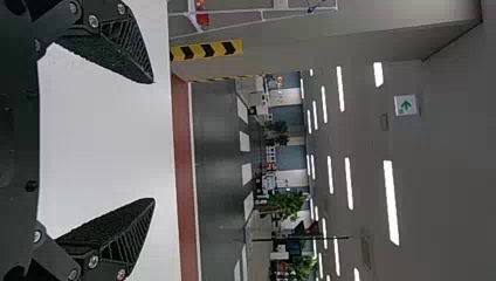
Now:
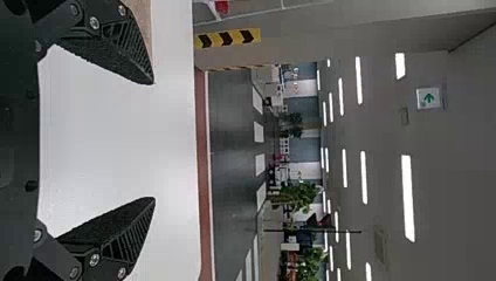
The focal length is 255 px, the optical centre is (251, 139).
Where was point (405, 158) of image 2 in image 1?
[387, 163]
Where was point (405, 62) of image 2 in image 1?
[383, 71]
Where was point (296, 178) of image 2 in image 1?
[283, 186]
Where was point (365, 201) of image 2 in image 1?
[351, 207]
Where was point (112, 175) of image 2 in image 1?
[82, 196]
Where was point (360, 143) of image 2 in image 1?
[345, 149]
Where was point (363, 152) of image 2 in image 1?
[347, 158]
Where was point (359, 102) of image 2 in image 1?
[342, 110]
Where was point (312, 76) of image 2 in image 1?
[296, 85]
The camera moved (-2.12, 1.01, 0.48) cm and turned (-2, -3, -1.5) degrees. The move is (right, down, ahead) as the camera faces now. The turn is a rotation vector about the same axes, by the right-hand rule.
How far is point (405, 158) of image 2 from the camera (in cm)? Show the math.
Same point in image 1: (387, 163)
Lens distortion: small
Corrected for the turn = (387, 163) rotated by (2, 3, 1.5) degrees = (404, 158)
Parallax in x = 404 - 405 = -1 px, too small to triangulate
Depth ≈ 372.3 cm
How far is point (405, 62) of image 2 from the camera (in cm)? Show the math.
Same point in image 1: (383, 71)
Lens distortion: small
Corrected for the turn = (383, 71) rotated by (2, 3, 1.5) degrees = (404, 63)
Parallax in x = 404 - 405 = -1 px, too small to triangulate
Depth ≈ 365.9 cm
